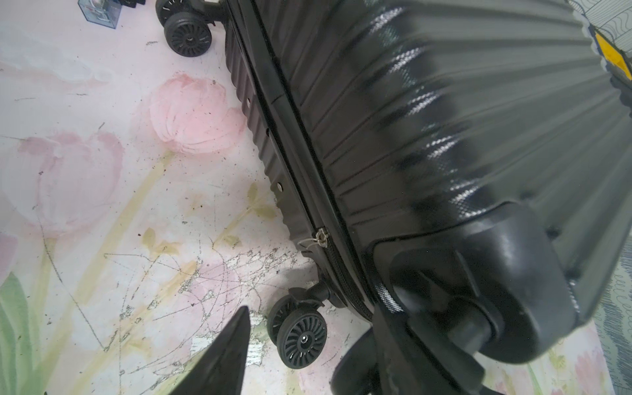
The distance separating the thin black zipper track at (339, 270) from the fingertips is 6.7 centimetres.
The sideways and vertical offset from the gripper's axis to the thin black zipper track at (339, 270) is 2.0 centimetres right and 3.0 centimetres down.
